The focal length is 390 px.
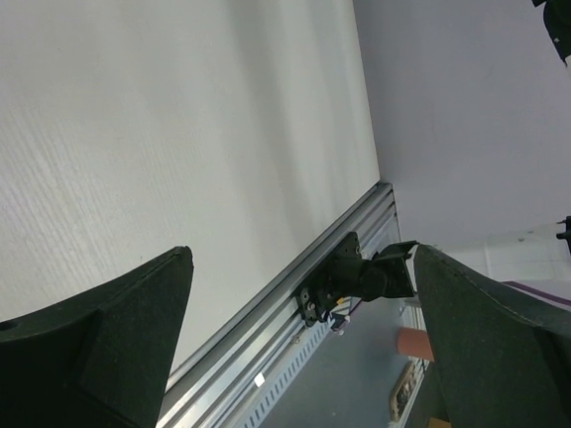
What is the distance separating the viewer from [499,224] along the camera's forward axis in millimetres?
778

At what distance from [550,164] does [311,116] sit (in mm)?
453

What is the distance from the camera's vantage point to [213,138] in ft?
1.431

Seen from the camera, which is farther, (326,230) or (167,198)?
(326,230)

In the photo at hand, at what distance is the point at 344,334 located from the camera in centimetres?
70.2

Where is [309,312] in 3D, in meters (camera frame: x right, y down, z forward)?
(0.037, 0.149, 0.587)

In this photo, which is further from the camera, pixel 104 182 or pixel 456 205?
pixel 456 205

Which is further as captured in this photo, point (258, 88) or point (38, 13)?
point (258, 88)

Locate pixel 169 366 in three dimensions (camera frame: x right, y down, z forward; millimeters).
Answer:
(-38, 50, 129)

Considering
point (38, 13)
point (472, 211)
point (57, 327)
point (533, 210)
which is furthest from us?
point (472, 211)

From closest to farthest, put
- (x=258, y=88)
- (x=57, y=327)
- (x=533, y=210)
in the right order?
(x=57, y=327) → (x=258, y=88) → (x=533, y=210)

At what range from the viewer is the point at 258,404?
0.511 m

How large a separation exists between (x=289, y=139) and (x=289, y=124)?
0.021 metres

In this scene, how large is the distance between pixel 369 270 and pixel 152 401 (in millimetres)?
483

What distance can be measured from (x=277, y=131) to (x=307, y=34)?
0.578 feet

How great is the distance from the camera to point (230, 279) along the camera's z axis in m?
0.466

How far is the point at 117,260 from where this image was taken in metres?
0.349

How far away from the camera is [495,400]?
0.084 meters

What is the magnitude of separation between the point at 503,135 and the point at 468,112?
76 mm

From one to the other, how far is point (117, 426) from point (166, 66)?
356mm

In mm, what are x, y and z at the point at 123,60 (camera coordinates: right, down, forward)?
(-145, -137, 346)

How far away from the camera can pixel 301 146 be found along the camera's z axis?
22.69 inches

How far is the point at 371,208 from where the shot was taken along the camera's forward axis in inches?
30.84
